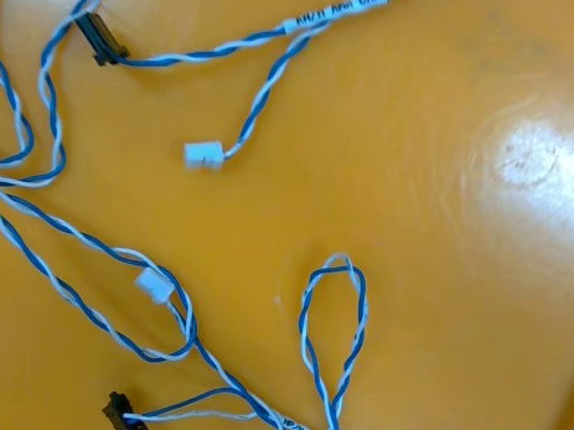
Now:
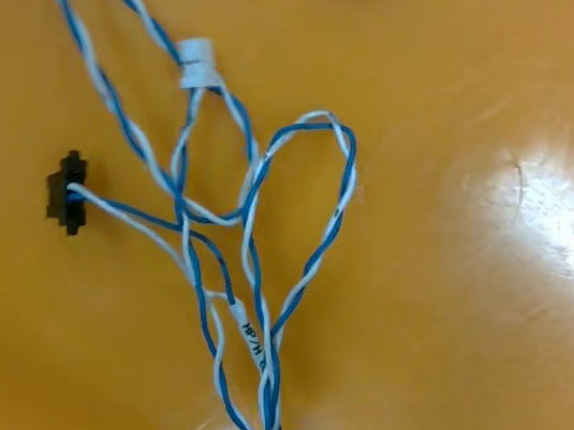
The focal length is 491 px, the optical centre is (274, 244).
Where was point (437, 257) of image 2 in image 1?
[353, 330]
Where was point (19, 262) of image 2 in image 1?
[46, 424]
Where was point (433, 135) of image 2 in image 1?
[315, 246]
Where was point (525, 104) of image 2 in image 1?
[373, 205]
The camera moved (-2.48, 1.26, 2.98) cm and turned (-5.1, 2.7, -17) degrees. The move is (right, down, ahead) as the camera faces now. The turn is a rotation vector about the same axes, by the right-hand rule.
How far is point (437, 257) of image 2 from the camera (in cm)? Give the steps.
In image 1: (353, 330)
Lens distortion: small
Without the rotation = (353, 330) rotated by (5.1, -2.7, 17) degrees = (307, 301)
Disparity in x = 307 - 437 = -130 px
Pixels from centre = 307 - 274 = 33 px
Depth = (focal length · move right - pixels from centre · move ahead) / disparity = (491 · (-2.48) - 33 · 2.98) / (-130) = (-1217.68 - 98.34) / (-130) = -1316.02 / (-130) = 10.1 cm
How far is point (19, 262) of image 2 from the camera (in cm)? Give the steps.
In image 1: (46, 424)
Lens distortion: small
Without the rotation = (46, 424) rotated by (5.1, -2.7, 17) degrees = (-14, 303)
Disparity in y = 303 - 262 = 41 px
Pixels from centre = 303 - 244 = 59 px
Depth = (focal length · move down - pixels from centre · move ahead) / disparity = (491 · 1.26 - 59 · 2.98) / 41 = (618.66 - 175.82) / 41 = 442.84 / 41 = 10.8 cm
